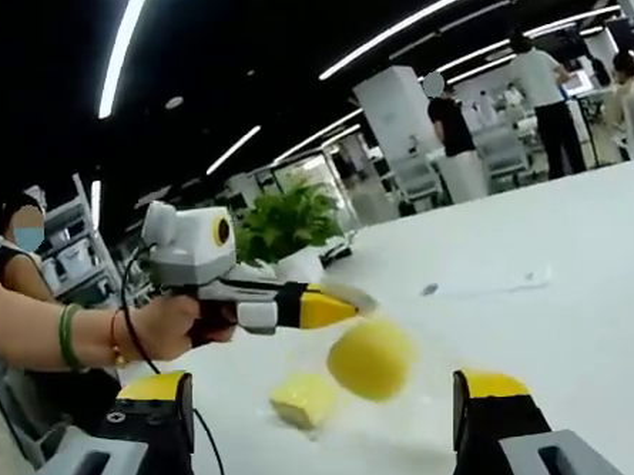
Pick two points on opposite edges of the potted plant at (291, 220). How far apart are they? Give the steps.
Actual size ≈ 26.1 cm
Edge pixels: (274, 263), (307, 184)
Apparent size = √((307 − 274)² + (263 − 184)²) = 86 px
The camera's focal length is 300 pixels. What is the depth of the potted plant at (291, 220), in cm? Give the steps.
Distance from the camera = focal length × actual size ÷ apparent size = 300 × 26.1 ÷ 86 = 91.0 cm
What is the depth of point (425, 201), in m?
3.600
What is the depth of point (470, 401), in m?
0.077
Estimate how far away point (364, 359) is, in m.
0.242
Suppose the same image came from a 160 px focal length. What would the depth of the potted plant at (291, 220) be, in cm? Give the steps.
Distance from the camera = focal length × actual size ÷ apparent size = 160 × 26.1 ÷ 86 = 48.6 cm
